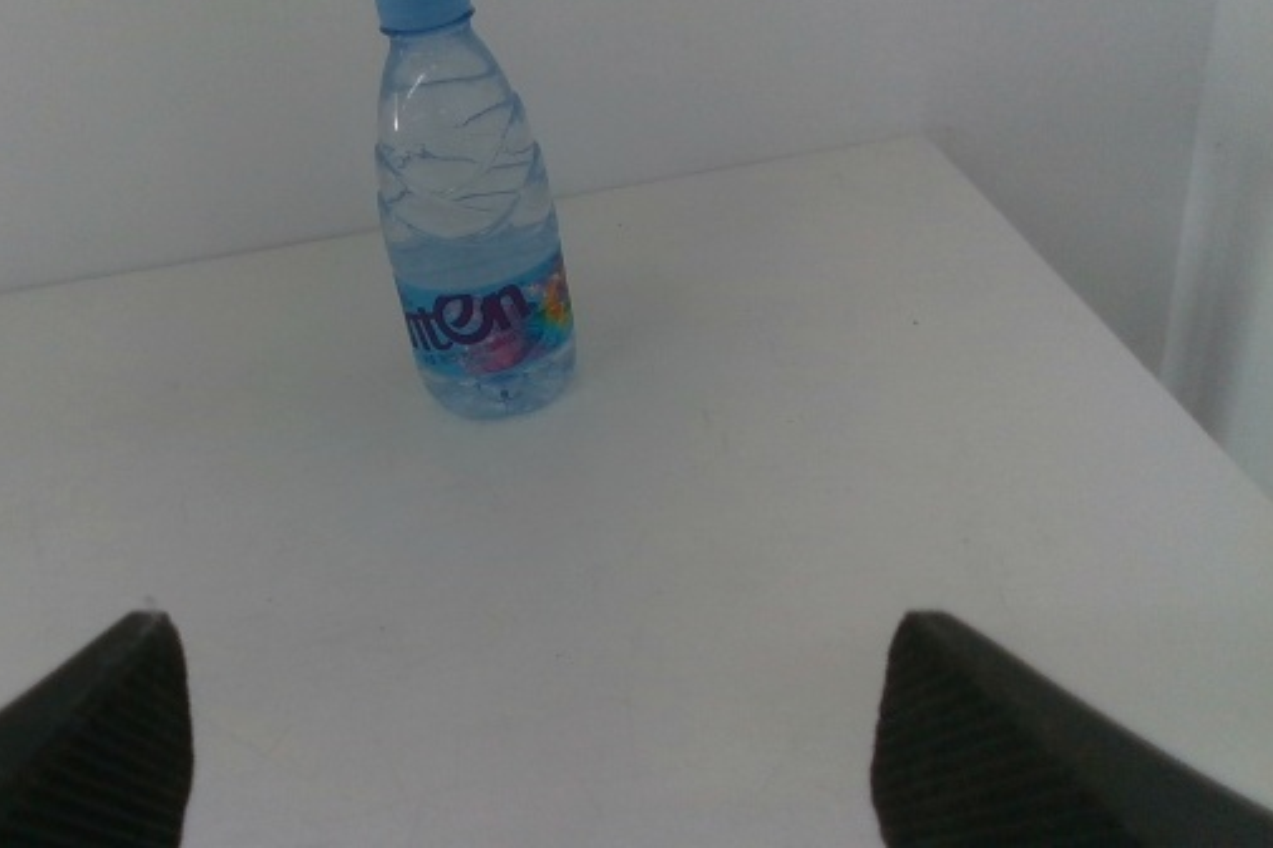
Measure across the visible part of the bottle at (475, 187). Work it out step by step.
True span: about 6.2 cm
Edges: (380, 210), (544, 172)
Apparent span = sqrt((544 - 380)^2 + (210 - 172)^2) = 168 px
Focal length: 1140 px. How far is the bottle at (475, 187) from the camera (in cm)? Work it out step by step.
Depth = focal length * true span / apparent span = 1140 * 6.2 / 168 = 42.1 cm
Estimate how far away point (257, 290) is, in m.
0.608
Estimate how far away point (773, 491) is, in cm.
39.3
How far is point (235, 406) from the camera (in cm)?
50.7
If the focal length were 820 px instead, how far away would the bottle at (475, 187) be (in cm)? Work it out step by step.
Depth = focal length * true span / apparent span = 820 * 6.2 / 168 = 30.3 cm
